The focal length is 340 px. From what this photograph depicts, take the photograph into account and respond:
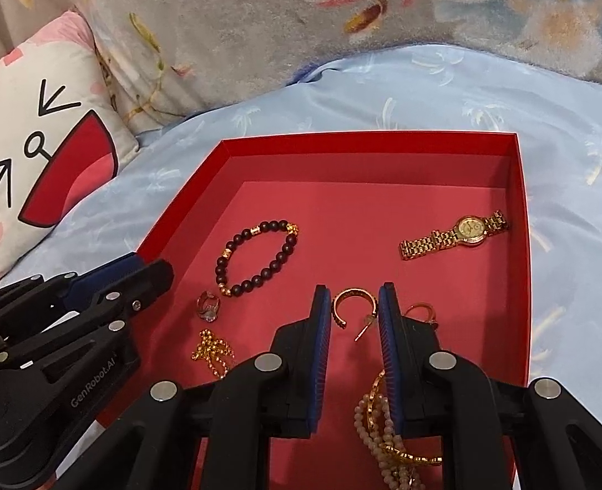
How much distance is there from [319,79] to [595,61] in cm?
29.0

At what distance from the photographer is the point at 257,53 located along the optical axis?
1.161ft

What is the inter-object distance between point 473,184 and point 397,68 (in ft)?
0.459

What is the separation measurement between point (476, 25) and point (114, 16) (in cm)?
46.2

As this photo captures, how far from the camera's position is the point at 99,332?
111 mm

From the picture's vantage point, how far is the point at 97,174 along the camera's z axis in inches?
16.94

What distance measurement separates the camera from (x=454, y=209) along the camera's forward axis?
0.219 metres

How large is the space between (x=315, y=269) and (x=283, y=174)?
0.103m

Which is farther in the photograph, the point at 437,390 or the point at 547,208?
the point at 547,208

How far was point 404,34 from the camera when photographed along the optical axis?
0.896 feet

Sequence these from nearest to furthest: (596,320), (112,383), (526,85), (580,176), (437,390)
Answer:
(437,390), (112,383), (596,320), (580,176), (526,85)

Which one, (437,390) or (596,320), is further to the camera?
(596,320)

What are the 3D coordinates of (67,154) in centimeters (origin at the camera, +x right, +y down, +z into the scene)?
(-34.1, -11.6, 39.7)

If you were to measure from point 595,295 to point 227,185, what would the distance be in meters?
0.300

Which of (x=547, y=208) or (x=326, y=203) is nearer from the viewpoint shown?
(x=547, y=208)

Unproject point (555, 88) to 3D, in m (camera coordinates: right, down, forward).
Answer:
(0.208, -0.127, 0.204)

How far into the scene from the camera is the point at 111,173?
17.50 inches

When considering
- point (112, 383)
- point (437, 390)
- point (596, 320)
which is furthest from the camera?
point (596, 320)

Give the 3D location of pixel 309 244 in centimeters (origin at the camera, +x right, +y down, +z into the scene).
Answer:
(0.6, 0.0, 24.6)

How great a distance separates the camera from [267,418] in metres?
0.070

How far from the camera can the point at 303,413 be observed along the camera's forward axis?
6.9cm

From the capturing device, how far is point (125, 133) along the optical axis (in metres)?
0.475

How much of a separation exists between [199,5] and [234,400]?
0.397m
